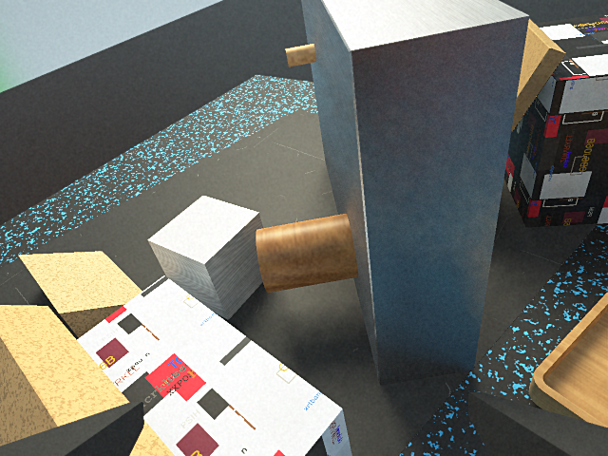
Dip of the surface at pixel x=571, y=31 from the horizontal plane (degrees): 0
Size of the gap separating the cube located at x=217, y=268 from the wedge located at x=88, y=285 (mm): 14
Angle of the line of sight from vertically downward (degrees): 51
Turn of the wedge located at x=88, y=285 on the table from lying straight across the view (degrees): 45
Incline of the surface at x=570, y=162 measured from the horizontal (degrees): 90
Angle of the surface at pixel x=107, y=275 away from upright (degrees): 55
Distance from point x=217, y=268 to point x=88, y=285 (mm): 91
